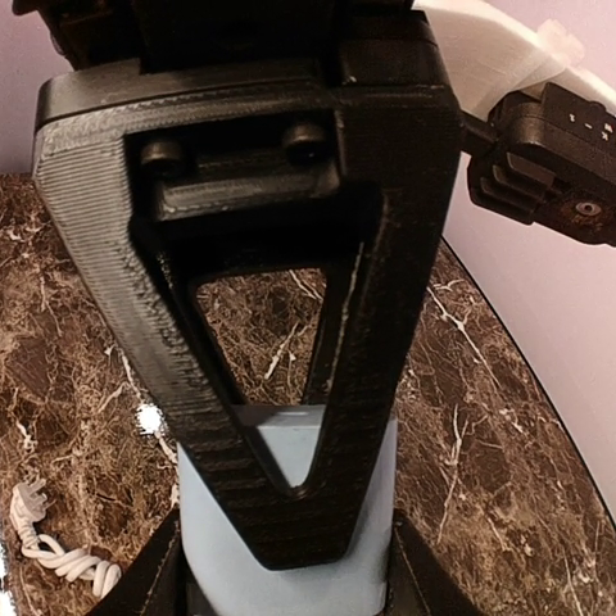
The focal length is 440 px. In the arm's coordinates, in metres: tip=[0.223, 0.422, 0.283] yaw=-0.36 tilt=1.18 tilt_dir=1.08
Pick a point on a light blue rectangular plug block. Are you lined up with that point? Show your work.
Light blue rectangular plug block: at (356, 552)
Going straight down, the gripper lands at: (287, 532)
Error right in the picture ≈ 0.006 m
Error up in the picture ≈ -0.008 m
Picture right, in the arm's axes = (cos(yaw), sin(yaw)) = (cos(-0.36), sin(-0.36)) = (0.936, -0.352)
Picture up, in the arm's axes = (-sin(yaw), cos(yaw)) = (0.352, 0.936)
Move = error right × picture right + error up × picture up = 0.006 × (0.936, -0.352) + (-0.008) × (0.352, 0.936) = (0.003, -0.010) m
Target = tip + move = (0.223, 0.422) + (0.003, -0.010) = (0.226, 0.412) m
Distance to move = √(0.003² + (-0.010)²) = 0.010 m
Lined up (within 0.02 m)? 0.010 < 0.02, so yes
